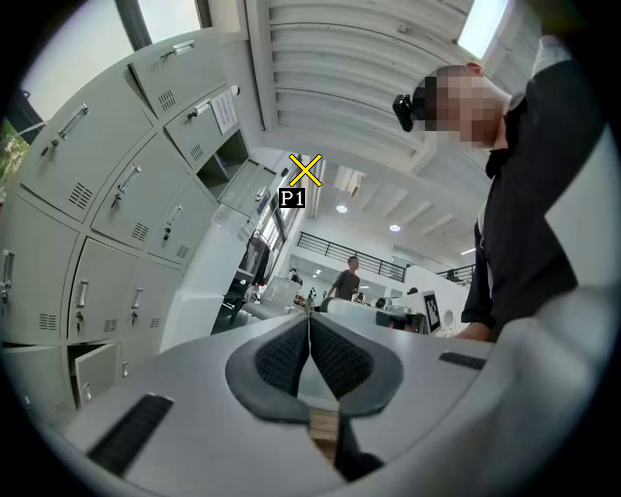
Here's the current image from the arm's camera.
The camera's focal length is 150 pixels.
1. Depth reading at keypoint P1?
About 4.42 metres.
